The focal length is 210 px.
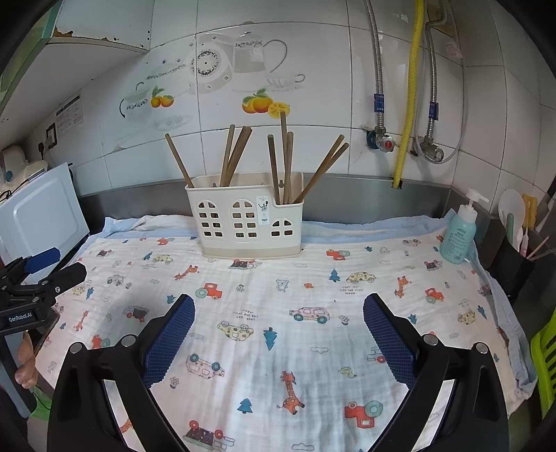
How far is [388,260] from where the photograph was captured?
367mm

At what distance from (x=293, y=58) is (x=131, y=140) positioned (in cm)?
43.5

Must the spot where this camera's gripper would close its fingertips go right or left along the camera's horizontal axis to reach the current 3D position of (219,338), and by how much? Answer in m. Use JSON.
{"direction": "left", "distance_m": 0.078}

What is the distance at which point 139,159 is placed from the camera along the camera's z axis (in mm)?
446

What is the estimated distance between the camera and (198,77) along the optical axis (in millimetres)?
345

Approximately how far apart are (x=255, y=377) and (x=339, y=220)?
1.280 ft

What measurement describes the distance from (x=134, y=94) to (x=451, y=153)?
82.1 cm

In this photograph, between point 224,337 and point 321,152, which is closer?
point 224,337

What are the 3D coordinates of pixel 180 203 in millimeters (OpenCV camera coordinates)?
(-237, -81, 483)

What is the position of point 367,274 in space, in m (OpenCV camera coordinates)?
(0.155, 0.066, 0.341)

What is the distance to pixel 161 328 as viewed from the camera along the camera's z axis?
0.243 feet

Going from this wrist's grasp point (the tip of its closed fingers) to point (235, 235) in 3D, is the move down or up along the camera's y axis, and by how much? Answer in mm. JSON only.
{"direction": "up", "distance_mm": 39}

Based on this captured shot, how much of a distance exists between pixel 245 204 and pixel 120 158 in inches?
16.83

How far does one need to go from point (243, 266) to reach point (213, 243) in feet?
0.229

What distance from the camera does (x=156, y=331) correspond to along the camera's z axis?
0.234 feet

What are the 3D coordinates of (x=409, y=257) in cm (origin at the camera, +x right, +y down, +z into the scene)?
(26.5, 4.2, 37.1)

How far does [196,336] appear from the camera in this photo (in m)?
0.252

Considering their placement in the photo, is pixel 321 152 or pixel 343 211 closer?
pixel 321 152

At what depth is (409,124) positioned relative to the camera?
1.161 feet

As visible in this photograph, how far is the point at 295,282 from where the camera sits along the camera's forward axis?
33.9 centimetres

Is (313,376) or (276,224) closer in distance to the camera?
(313,376)

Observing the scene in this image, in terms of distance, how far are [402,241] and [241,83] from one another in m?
0.486

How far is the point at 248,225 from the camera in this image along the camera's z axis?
355 mm

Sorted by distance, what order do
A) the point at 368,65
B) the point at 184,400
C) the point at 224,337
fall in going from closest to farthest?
the point at 184,400 → the point at 224,337 → the point at 368,65

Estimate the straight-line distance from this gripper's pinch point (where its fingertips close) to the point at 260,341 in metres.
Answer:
0.156

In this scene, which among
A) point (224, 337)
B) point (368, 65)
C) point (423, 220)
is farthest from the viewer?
point (423, 220)

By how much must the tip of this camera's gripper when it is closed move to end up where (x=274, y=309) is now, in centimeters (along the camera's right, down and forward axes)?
(-0.6, 6.8, 16.4)
